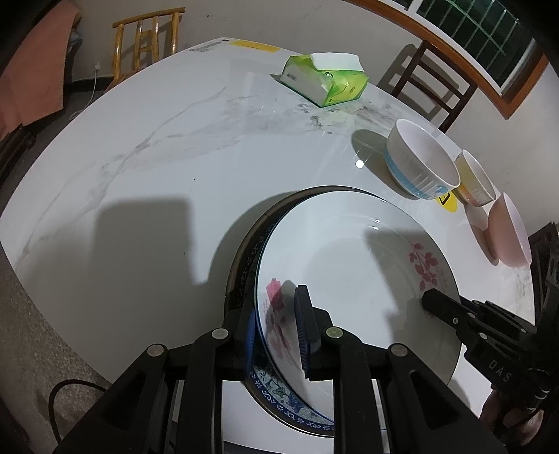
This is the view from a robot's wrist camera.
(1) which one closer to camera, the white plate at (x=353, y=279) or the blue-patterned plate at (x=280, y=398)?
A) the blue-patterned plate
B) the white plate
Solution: A)
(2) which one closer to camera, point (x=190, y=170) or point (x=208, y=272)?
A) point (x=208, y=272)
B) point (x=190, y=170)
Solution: A)
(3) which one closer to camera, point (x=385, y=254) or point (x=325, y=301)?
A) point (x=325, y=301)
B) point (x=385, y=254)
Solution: A)
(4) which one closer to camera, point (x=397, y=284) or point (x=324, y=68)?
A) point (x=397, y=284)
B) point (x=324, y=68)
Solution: A)
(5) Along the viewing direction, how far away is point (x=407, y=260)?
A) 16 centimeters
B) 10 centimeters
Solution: A)
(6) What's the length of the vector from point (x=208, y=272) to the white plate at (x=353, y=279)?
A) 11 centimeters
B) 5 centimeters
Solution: A)
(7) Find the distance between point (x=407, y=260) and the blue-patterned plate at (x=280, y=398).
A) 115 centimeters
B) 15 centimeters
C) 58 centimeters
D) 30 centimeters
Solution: B)
